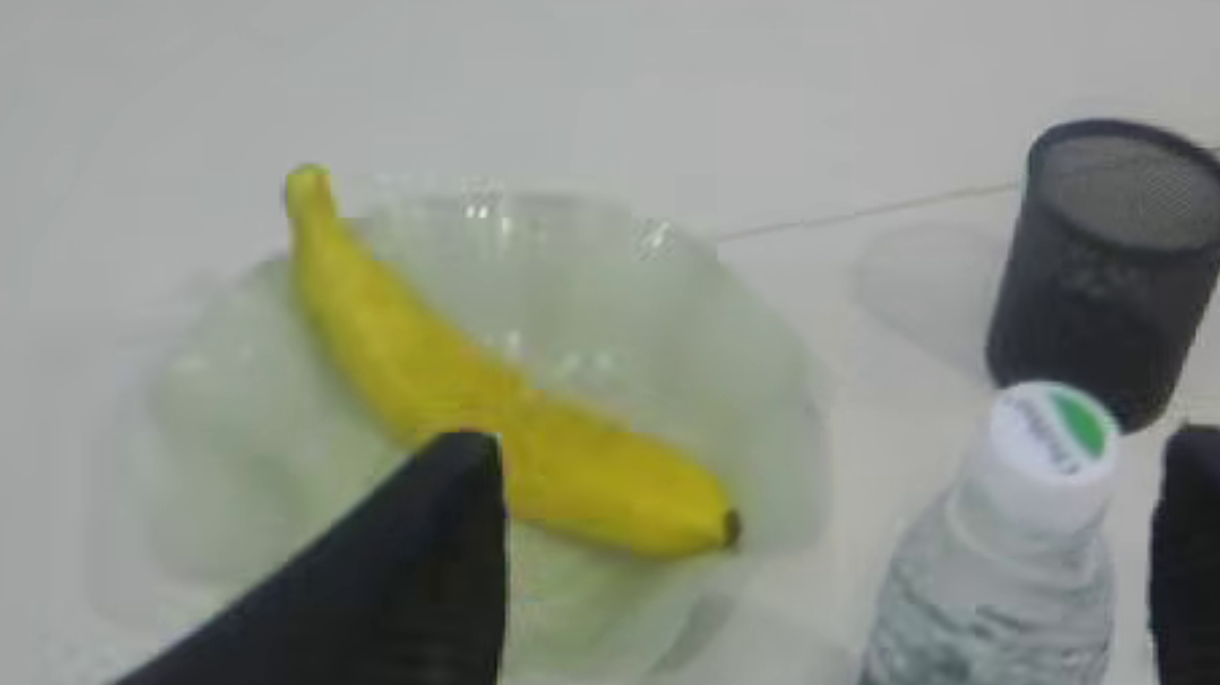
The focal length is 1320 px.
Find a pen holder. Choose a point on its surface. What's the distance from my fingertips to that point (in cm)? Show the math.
Where the fingertips would meet: pixel (832, 523), depth: about 12.0 cm
Pen holder: pixel (1113, 259), depth: about 47.8 cm
Forward = object depth - fingertip depth = 47.8 - 12.0 = 35.8 cm
Right of the fingertips: about 10.8 cm
Down from the fingertips: about -0.1 cm
Distance = sqrt(forward^2 + right^2 + down^2) = sqrt(35.8^2 + 10.8^2 + (-0.1)^2) = 37.4 cm
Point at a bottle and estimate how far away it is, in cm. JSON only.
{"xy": [992, 635], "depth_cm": 31.1}
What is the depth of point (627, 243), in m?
0.524
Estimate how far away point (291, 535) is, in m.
0.441
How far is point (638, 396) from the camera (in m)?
0.509
